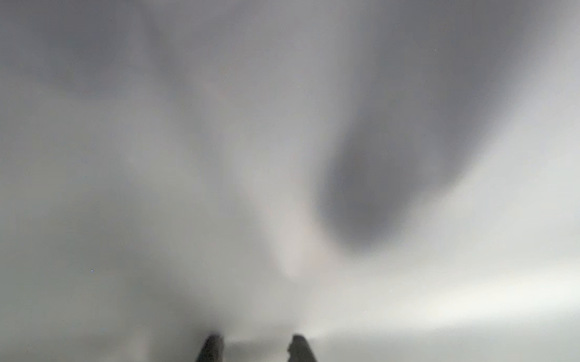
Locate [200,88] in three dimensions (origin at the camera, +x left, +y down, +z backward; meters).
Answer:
(0.021, -0.020, -0.078)

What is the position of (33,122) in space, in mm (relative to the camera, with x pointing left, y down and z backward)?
(53, -11, -68)

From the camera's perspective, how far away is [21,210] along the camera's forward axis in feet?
0.235

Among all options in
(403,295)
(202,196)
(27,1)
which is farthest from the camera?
(403,295)

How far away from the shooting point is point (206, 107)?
0.080 m

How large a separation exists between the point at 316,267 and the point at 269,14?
0.207 feet

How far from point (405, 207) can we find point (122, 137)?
0.077 metres

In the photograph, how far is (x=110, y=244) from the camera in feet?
0.262

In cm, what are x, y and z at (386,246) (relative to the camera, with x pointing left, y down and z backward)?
(-2.7, 1.7, -10.7)

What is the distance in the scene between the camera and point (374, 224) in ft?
0.341

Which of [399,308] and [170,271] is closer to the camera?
[170,271]

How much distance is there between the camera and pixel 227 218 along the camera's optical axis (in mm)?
89

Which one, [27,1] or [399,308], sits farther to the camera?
[399,308]

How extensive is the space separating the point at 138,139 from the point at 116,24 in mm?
23

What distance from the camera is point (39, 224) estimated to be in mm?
73

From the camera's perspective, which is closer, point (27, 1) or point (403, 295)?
point (27, 1)

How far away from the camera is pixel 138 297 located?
8.5cm

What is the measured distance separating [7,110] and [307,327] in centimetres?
8.9

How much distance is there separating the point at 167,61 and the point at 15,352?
2.81 inches

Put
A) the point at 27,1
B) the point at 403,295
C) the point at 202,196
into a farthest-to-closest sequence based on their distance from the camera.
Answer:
the point at 403,295
the point at 202,196
the point at 27,1

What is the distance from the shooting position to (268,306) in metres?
0.099

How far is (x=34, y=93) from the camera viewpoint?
2.64 inches

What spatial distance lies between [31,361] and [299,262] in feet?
0.222
